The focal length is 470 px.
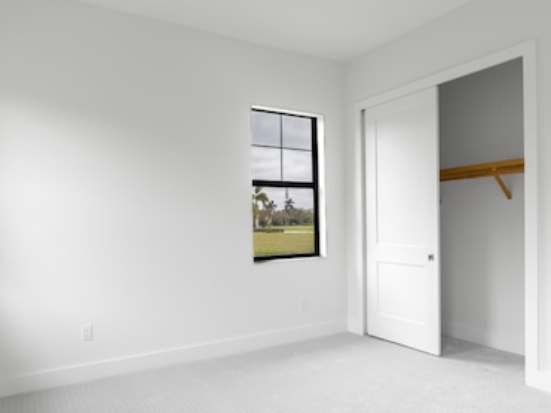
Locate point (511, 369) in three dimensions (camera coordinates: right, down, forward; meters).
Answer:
(1.74, 1.20, 3.39)

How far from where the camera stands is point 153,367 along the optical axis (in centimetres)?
359

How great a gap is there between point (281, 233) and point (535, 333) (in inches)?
90.8

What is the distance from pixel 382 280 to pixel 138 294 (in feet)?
7.10

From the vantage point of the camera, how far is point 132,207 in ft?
11.7

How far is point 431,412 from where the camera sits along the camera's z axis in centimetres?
267

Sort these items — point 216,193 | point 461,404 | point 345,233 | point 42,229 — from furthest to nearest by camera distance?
point 345,233 → point 216,193 → point 42,229 → point 461,404

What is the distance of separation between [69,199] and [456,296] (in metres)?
3.43

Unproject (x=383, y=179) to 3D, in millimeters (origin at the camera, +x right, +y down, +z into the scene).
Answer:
(992, -243, 4304)

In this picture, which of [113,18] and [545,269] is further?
[113,18]

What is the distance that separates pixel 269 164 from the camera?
174 inches

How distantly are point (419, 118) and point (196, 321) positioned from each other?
2.49m

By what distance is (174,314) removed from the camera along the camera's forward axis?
12.2ft

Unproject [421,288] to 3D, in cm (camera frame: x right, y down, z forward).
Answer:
(123, 70, 393)

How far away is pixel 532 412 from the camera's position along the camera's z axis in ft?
8.62

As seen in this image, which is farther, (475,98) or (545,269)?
(475,98)

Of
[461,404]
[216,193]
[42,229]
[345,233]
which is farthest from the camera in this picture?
[345,233]

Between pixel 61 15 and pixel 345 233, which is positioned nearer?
pixel 61 15

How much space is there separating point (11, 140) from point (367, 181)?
2.93 m

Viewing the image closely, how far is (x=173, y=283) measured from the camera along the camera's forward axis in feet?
12.2

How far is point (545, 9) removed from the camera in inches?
118

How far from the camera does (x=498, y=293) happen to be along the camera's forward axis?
3.98m

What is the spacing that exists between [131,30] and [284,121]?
1566 millimetres
